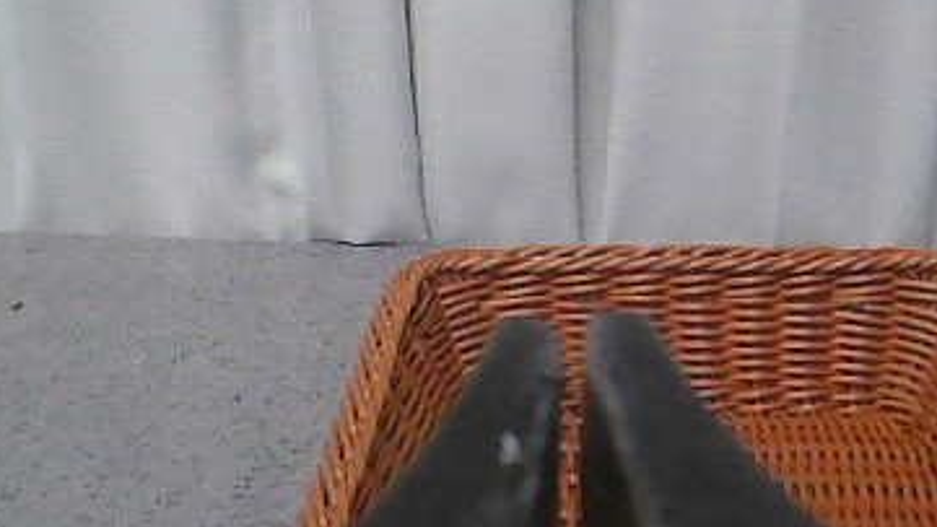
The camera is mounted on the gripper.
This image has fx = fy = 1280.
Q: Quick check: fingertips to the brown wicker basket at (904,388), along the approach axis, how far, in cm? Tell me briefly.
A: 33.4 centimeters or so.
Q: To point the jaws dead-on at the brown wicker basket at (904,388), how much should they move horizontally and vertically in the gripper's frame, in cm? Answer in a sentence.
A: Go 13.7 centimeters right and 20.9 centimeters down.
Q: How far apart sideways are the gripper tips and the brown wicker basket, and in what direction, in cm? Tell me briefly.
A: Approximately 13.7 centimeters right.
